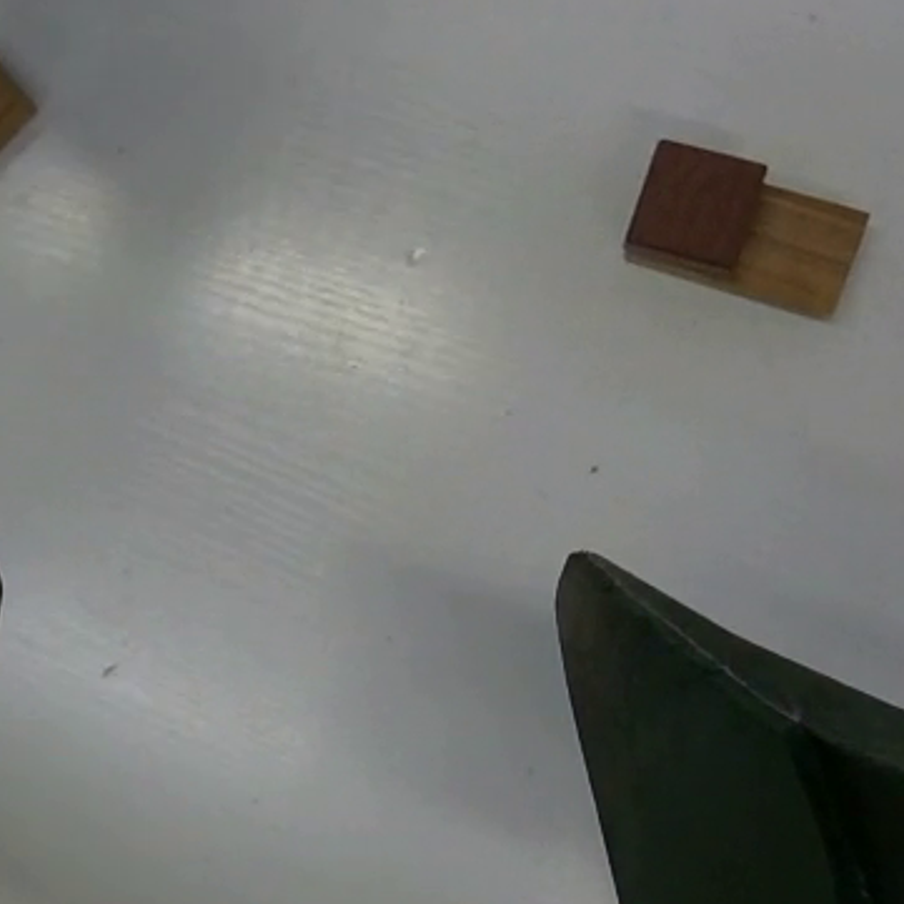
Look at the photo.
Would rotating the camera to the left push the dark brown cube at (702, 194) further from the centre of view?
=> yes
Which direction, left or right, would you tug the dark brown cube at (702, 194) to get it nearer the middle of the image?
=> left
